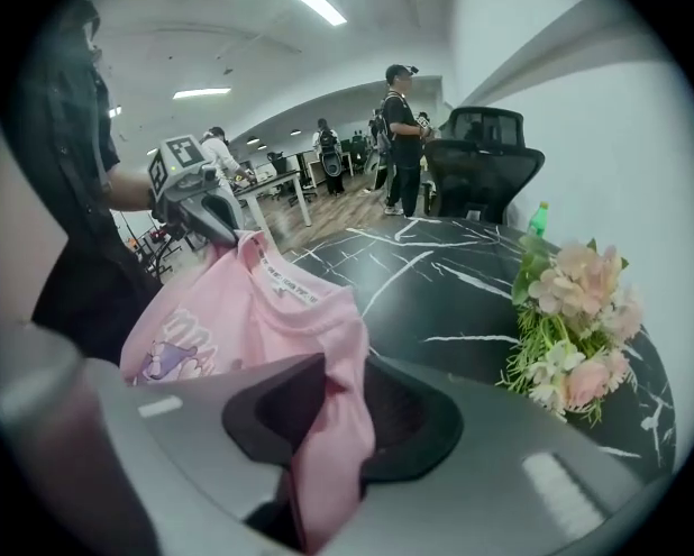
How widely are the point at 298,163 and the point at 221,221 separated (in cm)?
428.8

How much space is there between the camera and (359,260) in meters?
0.285

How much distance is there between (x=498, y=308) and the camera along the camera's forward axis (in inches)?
6.47

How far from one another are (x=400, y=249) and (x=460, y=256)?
103 millimetres

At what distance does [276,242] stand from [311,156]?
2791 millimetres

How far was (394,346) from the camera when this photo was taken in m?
0.166

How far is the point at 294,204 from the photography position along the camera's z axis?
3367mm

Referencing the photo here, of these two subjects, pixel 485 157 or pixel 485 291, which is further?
pixel 485 157

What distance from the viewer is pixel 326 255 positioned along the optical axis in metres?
0.316

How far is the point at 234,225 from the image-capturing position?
0.757 ft

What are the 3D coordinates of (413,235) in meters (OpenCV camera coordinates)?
(0.131, -0.083, 0.312)

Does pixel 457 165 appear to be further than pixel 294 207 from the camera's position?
No

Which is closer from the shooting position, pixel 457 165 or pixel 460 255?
pixel 460 255

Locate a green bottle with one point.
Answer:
(537,219)

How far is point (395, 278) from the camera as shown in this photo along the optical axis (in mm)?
238

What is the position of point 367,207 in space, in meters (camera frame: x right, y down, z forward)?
(0.319, -1.089, 2.465)

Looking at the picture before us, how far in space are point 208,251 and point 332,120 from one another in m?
5.258

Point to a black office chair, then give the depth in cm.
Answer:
[485, 158], 46.0 cm

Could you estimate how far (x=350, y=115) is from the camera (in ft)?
10.952
